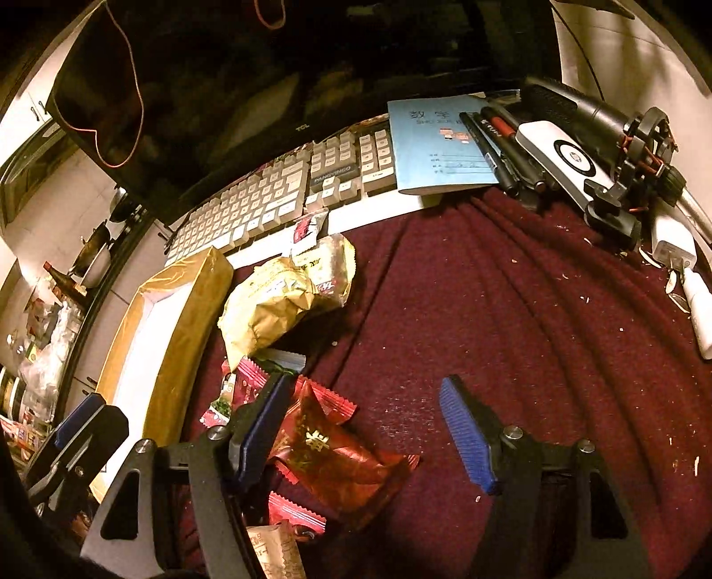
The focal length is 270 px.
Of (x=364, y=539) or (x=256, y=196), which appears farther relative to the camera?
(x=256, y=196)

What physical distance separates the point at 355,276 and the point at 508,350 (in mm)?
123

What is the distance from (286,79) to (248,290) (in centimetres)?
27.2

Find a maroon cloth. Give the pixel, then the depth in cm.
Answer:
[512,312], 14.2 cm

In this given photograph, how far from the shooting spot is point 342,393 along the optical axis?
0.158 m

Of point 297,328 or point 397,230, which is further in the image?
point 397,230

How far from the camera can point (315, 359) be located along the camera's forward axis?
18.0 cm

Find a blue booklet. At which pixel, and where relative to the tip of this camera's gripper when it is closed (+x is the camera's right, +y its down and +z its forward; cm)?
(436, 147), offset (6.6, -18.2, 8.4)

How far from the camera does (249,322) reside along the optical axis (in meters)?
0.154

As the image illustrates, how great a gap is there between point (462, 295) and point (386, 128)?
0.235 meters

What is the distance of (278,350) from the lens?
179 millimetres

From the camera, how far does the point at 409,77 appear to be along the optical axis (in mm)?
236

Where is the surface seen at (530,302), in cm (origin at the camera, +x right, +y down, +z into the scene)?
(9.7, -0.3, 13.8)

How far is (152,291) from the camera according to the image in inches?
13.52

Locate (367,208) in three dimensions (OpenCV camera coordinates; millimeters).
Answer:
(5, -93, 249)

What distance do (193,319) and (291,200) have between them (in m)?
0.161

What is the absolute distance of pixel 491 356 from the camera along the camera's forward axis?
5.30 inches

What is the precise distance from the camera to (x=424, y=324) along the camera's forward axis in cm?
16.3

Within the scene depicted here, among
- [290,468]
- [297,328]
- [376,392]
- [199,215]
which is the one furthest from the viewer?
[199,215]
